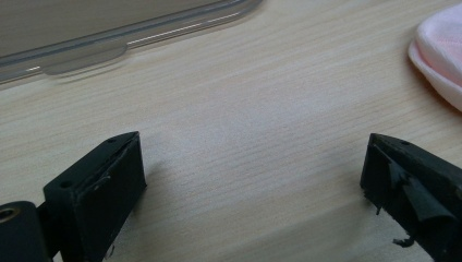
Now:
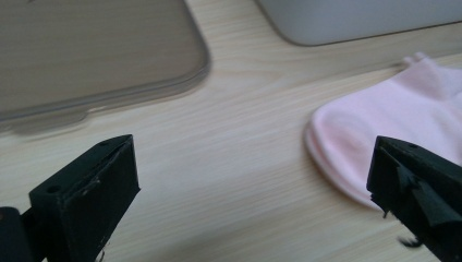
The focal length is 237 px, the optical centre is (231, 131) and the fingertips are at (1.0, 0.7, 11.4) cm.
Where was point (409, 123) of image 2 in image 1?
out of view
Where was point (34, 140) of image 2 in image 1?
[70, 81]
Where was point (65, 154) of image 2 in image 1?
[107, 96]
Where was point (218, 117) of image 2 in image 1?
[287, 43]
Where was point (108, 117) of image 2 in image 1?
[151, 51]
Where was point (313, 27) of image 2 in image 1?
out of view
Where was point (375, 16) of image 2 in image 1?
out of view
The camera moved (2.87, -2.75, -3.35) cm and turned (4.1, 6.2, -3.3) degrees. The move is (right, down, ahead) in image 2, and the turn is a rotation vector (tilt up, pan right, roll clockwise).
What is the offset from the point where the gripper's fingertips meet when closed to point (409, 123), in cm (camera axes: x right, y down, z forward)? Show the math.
Same point in image 1: out of view, so can't triangulate
Depth ≈ 18.6 cm
Right of the camera = (x - centre x) · depth / focal length = (409 - 231) · 18.6 / 237 = 14.0 cm
Down from the camera = (y - centre y) · depth / focal length = (123 - 131) · 18.6 / 237 = -0.6 cm
From the fingertips = (right, down, depth) - fingertips = (14.0, -0.6, 18.6) - (1.0, 0.7, 11.4) = (13.0, -1.3, 7.2) cm
Between the fingers? no
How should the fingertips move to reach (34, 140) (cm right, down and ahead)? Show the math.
Same point in image 1: (70, 81)
Lens distortion: small
Corrected for the turn = (70, 81) rotated by (-4.1, -6.2, 3.3) degrees = (35, 85)
Shift in y = 85 - 140 = -55 px
Pixels from centre = 85 - 131 = -46 px
Depth = (focal length · move down - pixels from centre · move ahead) / shift = (237 · (-2.75) - (-46) · (-3.35)) / (-55) = (-651.75 - 154.1) / (-55) = -805.85 / (-55) = 14.7 cm
Right of the camera = (x - centre x) · depth / focal length = (34 - 231) · 14.7 / 237 = -12.2 cm
Down from the camera = (y - centre y) · depth / focal length = (140 - 131) · 14.7 / 237 = 0.6 cm
From the fingertips = (right, down, depth) - fingertips = (-12.2, 0.6, 14.7) - (1.0, 0.7, 11.4) = (-13.2, -0.1, 3.3) cm
Between the fingers? no
